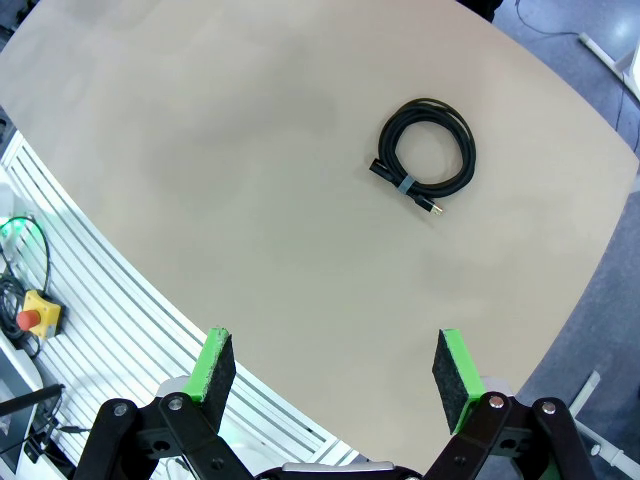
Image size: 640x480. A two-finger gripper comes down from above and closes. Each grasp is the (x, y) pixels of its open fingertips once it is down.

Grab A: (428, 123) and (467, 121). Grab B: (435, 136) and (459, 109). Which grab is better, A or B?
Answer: B

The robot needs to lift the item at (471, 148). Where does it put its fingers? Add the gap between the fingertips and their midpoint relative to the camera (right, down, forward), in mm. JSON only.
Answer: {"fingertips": [[379, 119], [408, 138]], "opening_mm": 43, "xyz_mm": [90, -146, 427]}

